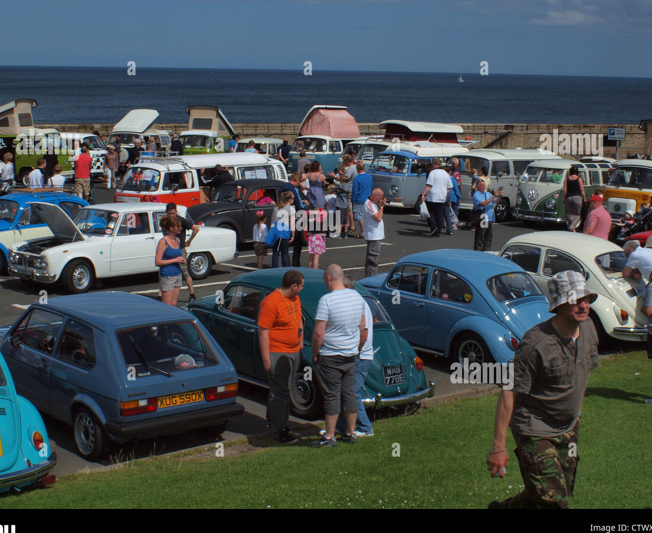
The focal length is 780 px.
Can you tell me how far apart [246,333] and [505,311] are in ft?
11.1

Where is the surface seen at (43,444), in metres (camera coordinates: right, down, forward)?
(-2.53, 1.59, 6.96)

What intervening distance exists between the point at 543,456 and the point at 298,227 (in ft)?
35.8

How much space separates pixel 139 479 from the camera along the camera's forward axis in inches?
268

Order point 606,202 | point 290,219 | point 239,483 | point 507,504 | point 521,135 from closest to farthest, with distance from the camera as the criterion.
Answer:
1. point 507,504
2. point 239,483
3. point 290,219
4. point 606,202
5. point 521,135

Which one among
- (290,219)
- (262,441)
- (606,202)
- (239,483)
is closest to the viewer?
(239,483)

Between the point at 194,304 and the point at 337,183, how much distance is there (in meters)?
11.4

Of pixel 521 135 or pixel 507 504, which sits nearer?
pixel 507 504

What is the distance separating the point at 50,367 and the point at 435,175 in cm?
1455

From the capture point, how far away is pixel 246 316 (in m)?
9.57

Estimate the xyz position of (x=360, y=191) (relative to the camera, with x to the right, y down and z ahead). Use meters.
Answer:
(0.81, -1.77, 18.19)

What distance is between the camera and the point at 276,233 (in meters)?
14.6

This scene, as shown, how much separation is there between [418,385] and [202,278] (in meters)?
8.12

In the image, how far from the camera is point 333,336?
7.43 m

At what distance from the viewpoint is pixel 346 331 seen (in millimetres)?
7452

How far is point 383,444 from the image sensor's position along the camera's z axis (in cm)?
756

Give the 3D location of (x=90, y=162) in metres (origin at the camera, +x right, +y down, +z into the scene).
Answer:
(-7.24, -3.19, 23.76)

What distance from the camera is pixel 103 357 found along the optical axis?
24.8 feet

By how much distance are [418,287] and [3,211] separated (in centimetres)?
1007

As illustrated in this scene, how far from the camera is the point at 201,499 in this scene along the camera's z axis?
19.7ft

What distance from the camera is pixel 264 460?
23.8ft

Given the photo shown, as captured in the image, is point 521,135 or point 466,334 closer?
point 466,334
